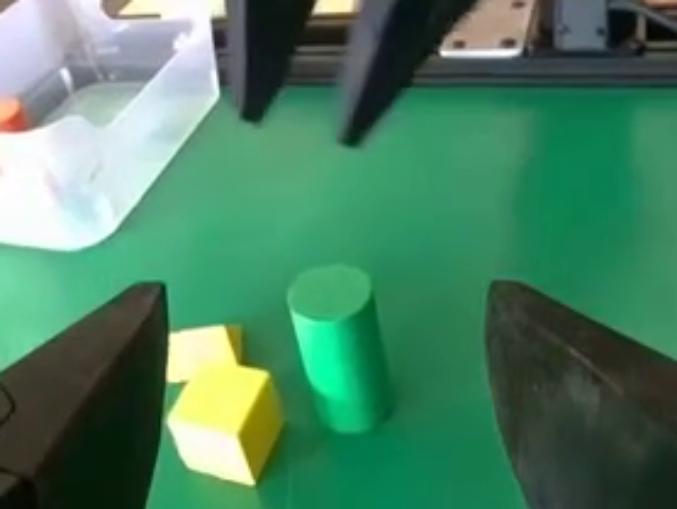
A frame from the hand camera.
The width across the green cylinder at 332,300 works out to 0.028 m.
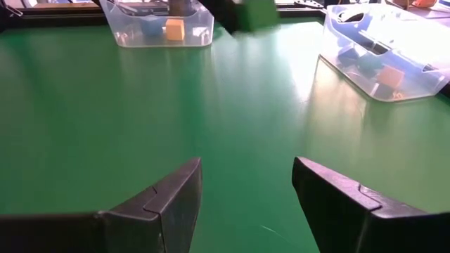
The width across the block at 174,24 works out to 0.032 m.
